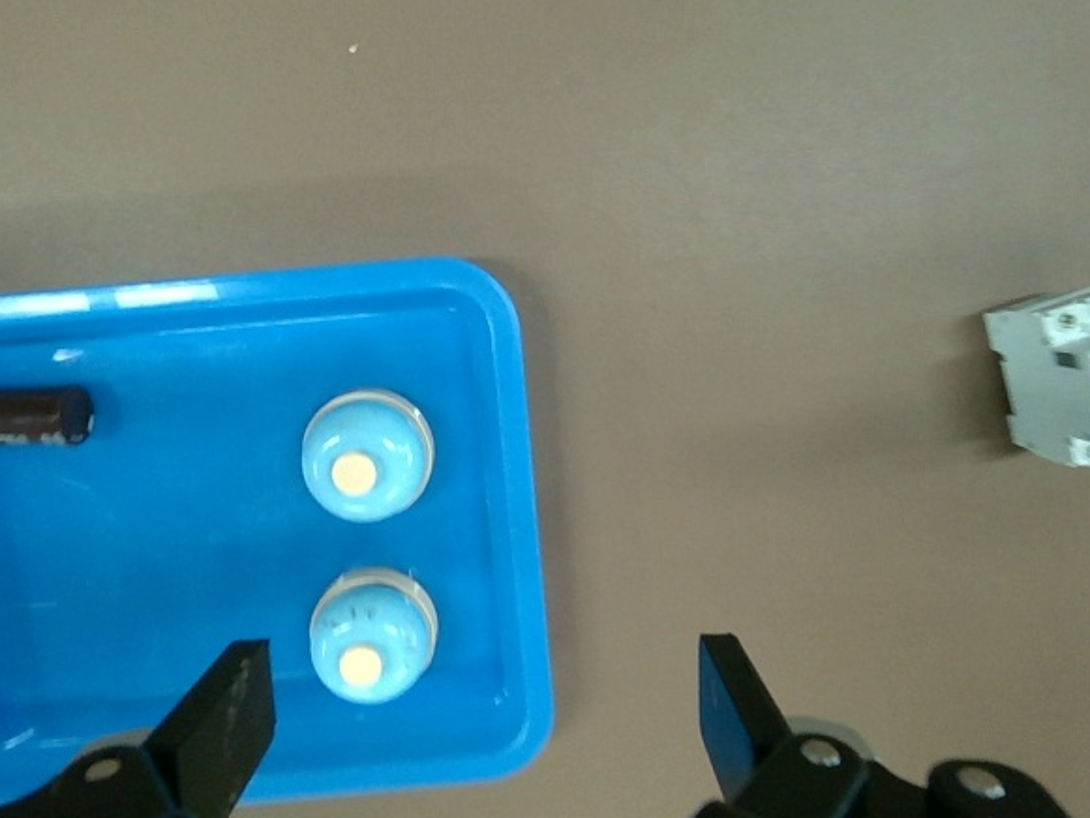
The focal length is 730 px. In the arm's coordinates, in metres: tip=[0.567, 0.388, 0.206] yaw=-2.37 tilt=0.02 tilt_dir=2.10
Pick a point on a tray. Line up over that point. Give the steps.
Tray: at (98, 565)
Going straight down, the gripper lands at: (508, 458)
Error right in the image ≈ -0.216 m
Error up in the image ≈ -0.061 m
Image right, in the arm's axes = (cos(yaw), sin(yaw)) = (cos(-2.37), sin(-2.37)) = (-0.717, -0.697)
Image up, in the arm's axes = (-sin(yaw), cos(yaw)) = (0.697, -0.717)
Move = error right · image right + error up · image up = -0.216 · (-0.717, -0.697) + (-0.061) · (0.697, -0.717) = (0.112, 0.194) m
Target = tip + move = (0.567, 0.388) + (0.112, 0.194) = (0.679, 0.582) m
Length of the move = √(0.112² + 0.194²) = 0.224 m
Lined up before the move (within 0.02 m)? 0.224 ≥ 0.02, so no
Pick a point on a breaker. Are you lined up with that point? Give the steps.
Breaker: at (1060, 346)
Going straight down, the gripper lands at: (508, 458)
Error right in the image ≈ 0.251 m
Error up in the image ≈ 0.052 m
Image right, in the arm's axes = (cos(yaw), sin(yaw)) = (cos(-2.37), sin(-2.37)) = (-0.717, -0.697)
Image up, in the arm's axes = (-sin(yaw), cos(yaw)) = (0.697, -0.717)
Move = error right · image right + error up · image up = 0.251 · (-0.717, -0.697) + 0.052 · (0.697, -0.717) = (-0.144, -0.212) m
Target = tip + move = (0.567, 0.388) + (-0.144, -0.212) = (0.423, 0.176) m
Length of the move = √((-0.144)² + (-0.212)²) = 0.256 m
Lined up (within 0.02 m)? 0.256 ≥ 0.02, so no
